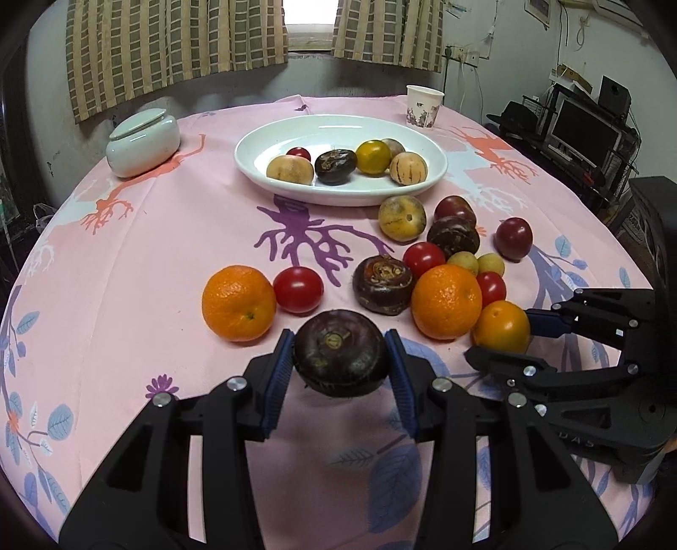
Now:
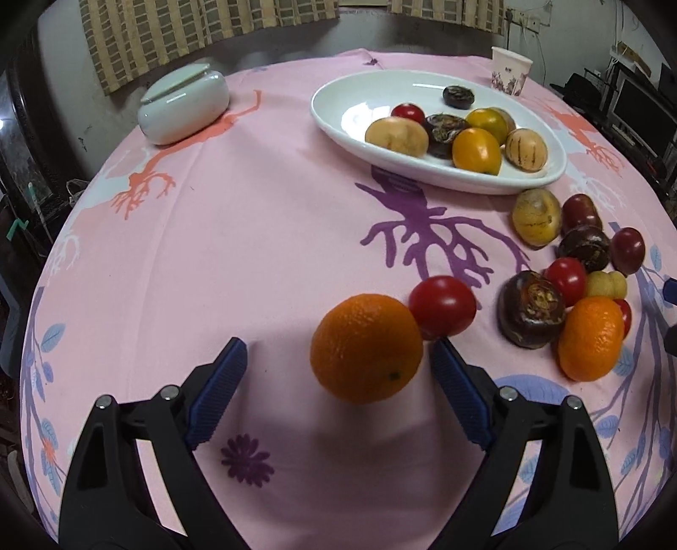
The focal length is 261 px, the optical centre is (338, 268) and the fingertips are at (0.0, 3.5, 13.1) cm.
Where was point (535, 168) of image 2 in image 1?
[413, 182]
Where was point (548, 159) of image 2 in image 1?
[428, 174]
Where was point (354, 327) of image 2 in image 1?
[220, 285]
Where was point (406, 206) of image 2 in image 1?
[291, 220]
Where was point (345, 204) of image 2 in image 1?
[247, 221]
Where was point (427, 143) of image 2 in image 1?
[313, 172]
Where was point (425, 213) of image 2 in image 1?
[306, 224]
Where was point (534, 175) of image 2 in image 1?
[405, 187]
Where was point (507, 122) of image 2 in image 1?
[392, 149]
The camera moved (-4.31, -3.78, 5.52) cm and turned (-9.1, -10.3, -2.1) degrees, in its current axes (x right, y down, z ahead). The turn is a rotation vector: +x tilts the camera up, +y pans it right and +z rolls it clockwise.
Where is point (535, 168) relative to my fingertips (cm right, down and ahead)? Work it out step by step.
In image 1: (413, 182)
Lens distortion: too large to triangulate
Depth ~ 16.2 cm
Right of the camera ~ 16.8 cm
Down from the camera ~ -8.5 cm
From the fingertips = (right, down, depth) - fingertips = (16.8, -8.5, 16.2) - (0.0, 3.5, 13.1) = (16.8, -12.0, 3.1) cm
Would the fingertips close on that exact spot? no
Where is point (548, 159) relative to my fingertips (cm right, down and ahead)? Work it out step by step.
In image 1: (428, 174)
Lens distortion: too large to triangulate
Depth ~ 16.8 cm
Right of the camera ~ 19.7 cm
Down from the camera ~ -10.2 cm
From the fingertips = (right, down, depth) - fingertips = (19.7, -10.2, 16.8) - (0.0, 3.5, 13.1) = (19.7, -13.7, 3.7) cm
Would the fingertips close on that exact spot? no
